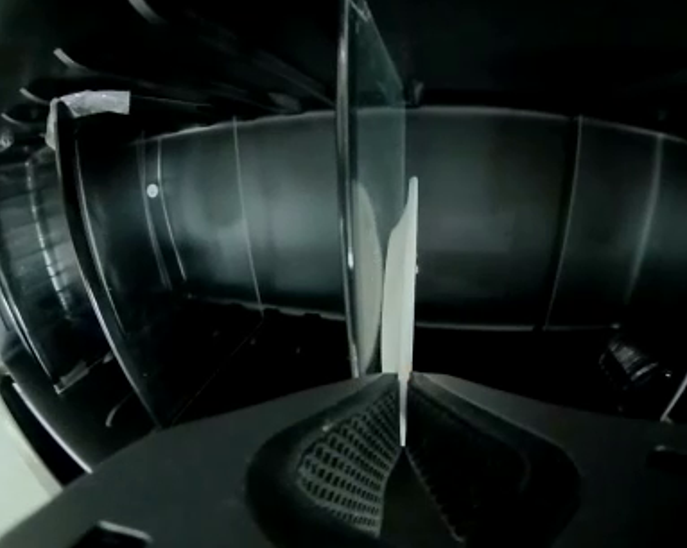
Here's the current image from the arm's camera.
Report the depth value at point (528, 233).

26.7 centimeters

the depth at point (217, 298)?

47.6 centimeters

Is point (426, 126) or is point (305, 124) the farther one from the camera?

point (305, 124)

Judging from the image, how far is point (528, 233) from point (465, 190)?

9.4 centimeters

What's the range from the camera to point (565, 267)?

26.5 centimeters

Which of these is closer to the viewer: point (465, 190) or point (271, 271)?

point (465, 190)

